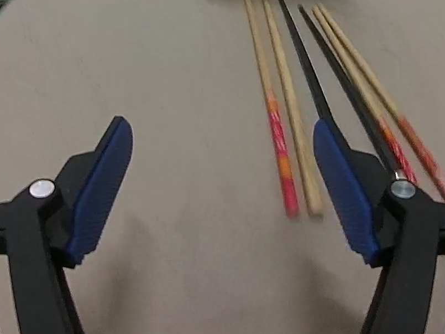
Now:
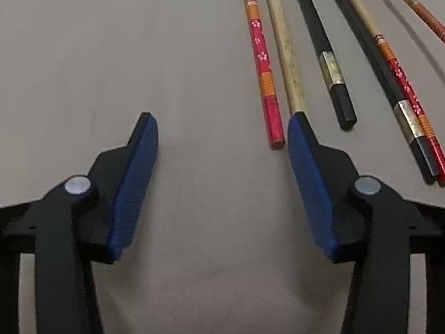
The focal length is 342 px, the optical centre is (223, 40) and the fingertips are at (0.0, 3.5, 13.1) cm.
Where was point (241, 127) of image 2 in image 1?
[264, 204]
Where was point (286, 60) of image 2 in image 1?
[300, 147]
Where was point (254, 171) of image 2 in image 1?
[273, 237]
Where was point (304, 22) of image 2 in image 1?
[317, 113]
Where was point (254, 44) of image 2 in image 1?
[273, 135]
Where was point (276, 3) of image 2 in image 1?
[292, 96]
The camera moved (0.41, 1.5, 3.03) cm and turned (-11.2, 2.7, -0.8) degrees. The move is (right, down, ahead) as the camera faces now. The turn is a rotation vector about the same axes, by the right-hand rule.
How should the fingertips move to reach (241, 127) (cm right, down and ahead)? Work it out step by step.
Same point in image 1: (264, 204)
Lens distortion: too large to triangulate
Estimated depth ≈ 13.5 cm
Right of the camera = (x - centre x) · depth / focal length = (241 - 223) · 13.5 / 342 = 0.7 cm
Down from the camera = (y - centre y) · depth / focal length = (127 - 40) · 13.5 / 342 = 3.4 cm
Offset = (right, down, depth) - fingertips = (0.7, 3.4, 13.5) - (0.0, 3.5, 13.1) = (0.7, -0.1, 0.4) cm
Would closing now pinch that exact spot? yes
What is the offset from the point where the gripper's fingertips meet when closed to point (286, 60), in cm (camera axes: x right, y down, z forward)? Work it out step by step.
Same point in image 1: (300, 147)
Lens distortion: too large to triangulate
Estimated depth ≈ 15.8 cm
Right of the camera = (x - centre x) · depth / focal length = (286 - 223) · 15.8 / 342 = 2.9 cm
Down from the camera = (y - centre y) · depth / focal length = (60 - 40) · 15.8 / 342 = 0.9 cm
Offset = (right, down, depth) - fingertips = (2.9, 0.9, 15.8) - (0.0, 3.5, 13.1) = (2.9, -2.6, 2.7) cm
Would closing now pinch that exact spot? no
